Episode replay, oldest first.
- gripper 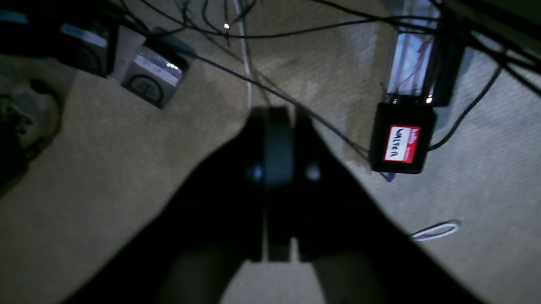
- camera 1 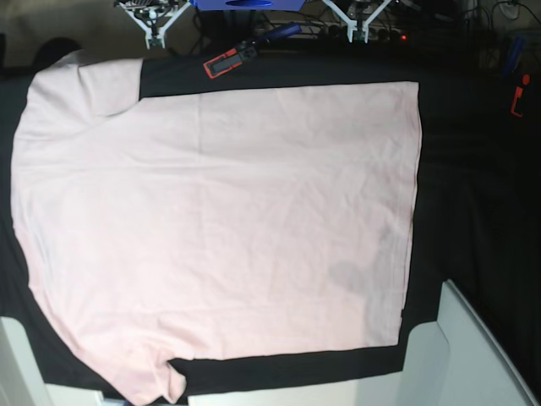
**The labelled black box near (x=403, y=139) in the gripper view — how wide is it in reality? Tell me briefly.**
About 3.6 inches, judging by the image.

